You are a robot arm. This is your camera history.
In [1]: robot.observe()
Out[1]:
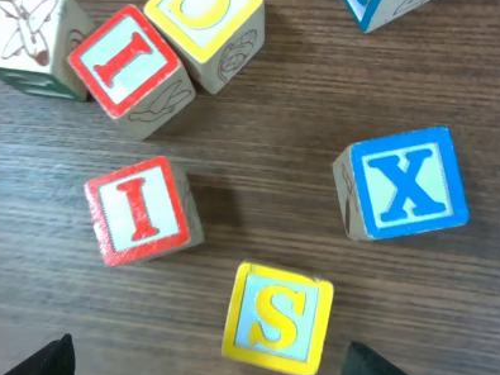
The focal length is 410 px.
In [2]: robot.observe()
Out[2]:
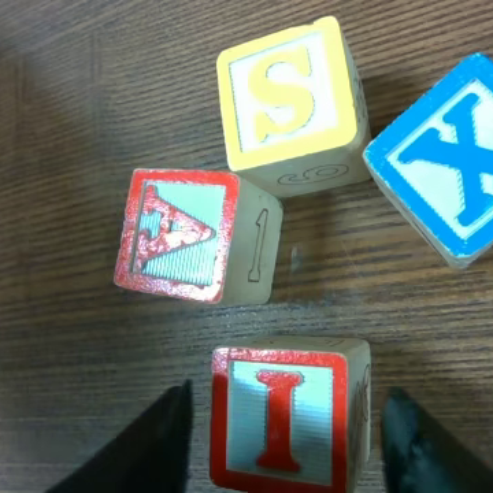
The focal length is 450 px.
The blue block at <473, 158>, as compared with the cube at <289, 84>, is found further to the right in the image.
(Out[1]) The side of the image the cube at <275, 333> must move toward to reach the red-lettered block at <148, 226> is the left.
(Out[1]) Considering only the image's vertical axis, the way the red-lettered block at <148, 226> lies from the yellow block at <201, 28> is down.
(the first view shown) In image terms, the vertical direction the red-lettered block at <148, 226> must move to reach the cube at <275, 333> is down.
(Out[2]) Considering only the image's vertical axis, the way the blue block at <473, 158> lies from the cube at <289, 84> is down.
